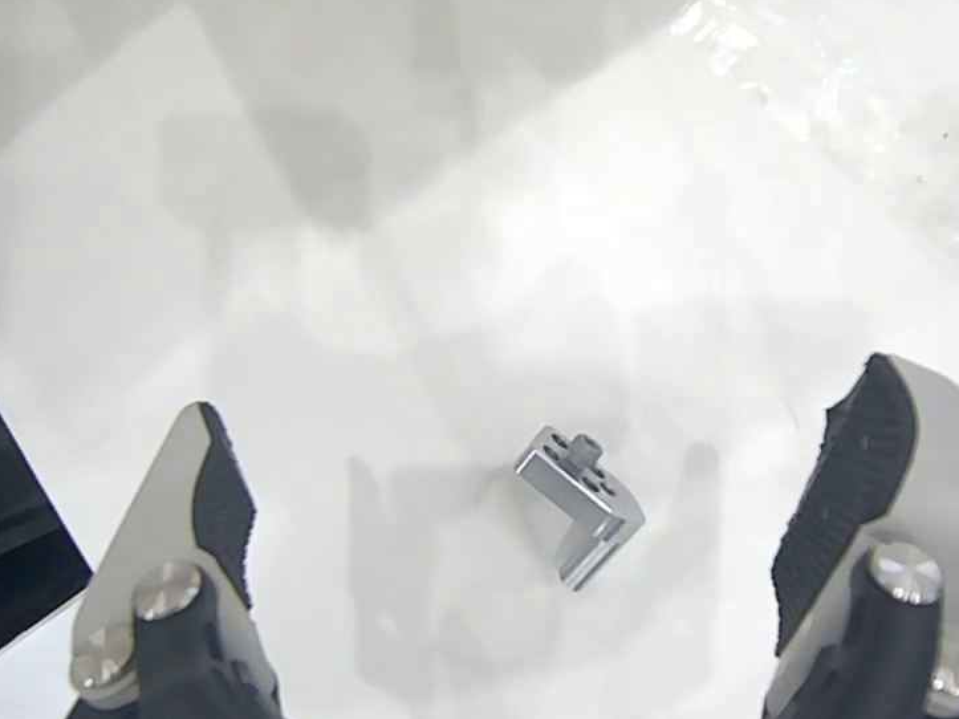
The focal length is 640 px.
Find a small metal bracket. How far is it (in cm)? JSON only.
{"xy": [557, 467], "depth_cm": 19.7}
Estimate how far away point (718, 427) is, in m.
0.21
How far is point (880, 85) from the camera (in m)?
0.21
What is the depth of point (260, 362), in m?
0.22
